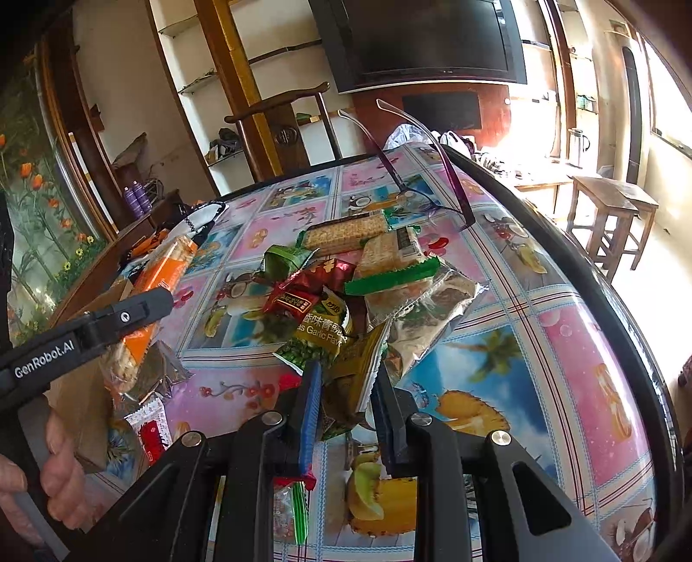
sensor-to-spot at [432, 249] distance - 9.3 inches
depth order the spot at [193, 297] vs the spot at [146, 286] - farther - the spot at [193, 297]
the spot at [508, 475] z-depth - 1.8 inches
